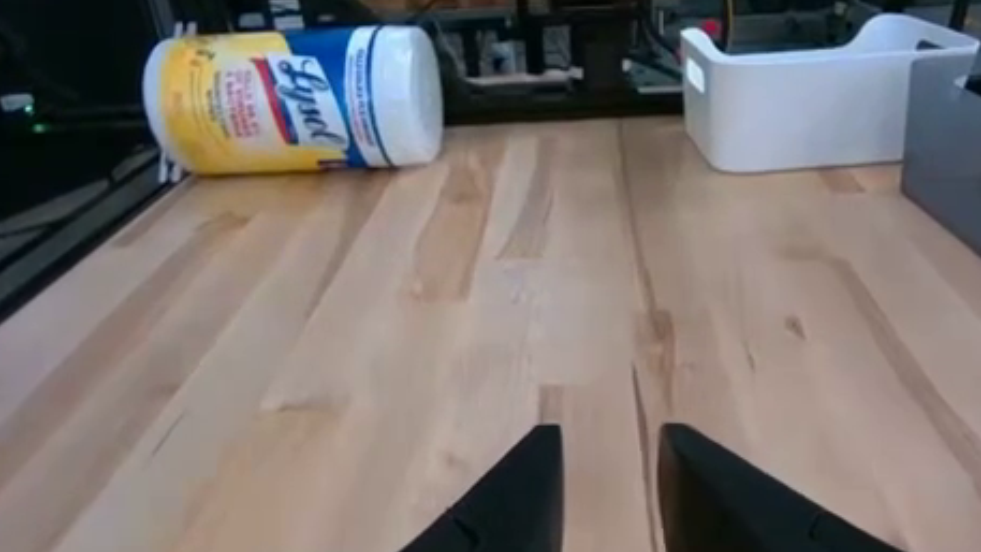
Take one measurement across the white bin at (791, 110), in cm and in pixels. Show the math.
Actual span ~ 8.5 cm
Edge pixels: (829, 49), (837, 165)
Span in the image = sqrt((837 - 829)**2 + (165 - 49)**2) = 116 px
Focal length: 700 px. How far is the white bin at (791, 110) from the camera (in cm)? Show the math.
Distance = focal length * actual span / span in the image = 700 * 8.5 / 116 = 51.3 cm
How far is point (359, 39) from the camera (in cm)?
52.1
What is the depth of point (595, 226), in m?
0.464
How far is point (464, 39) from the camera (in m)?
0.685
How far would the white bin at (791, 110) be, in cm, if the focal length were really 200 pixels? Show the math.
Distance = focal length * actual span / span in the image = 200 * 8.5 / 116 = 14.7 cm
